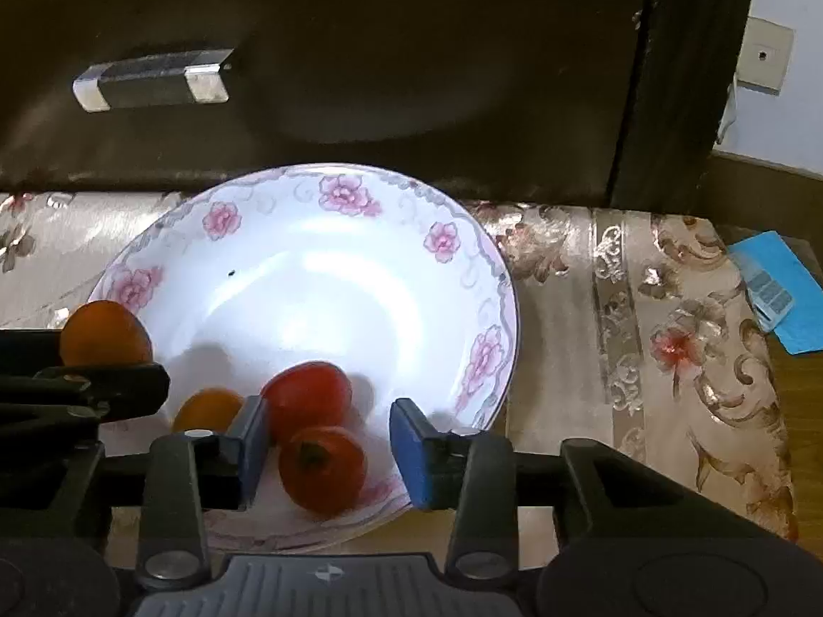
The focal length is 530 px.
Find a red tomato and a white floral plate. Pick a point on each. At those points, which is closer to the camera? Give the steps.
Red tomato: pixel (323, 459), depth: about 15.1 cm
White floral plate: pixel (358, 269), depth: about 24.3 cm
Depths: 15.1 < 24.3
Closer: red tomato
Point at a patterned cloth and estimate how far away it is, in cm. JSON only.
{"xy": [644, 356], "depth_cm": 19.5}
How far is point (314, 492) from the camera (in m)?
0.152
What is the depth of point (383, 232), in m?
0.245
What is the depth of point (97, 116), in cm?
27.7
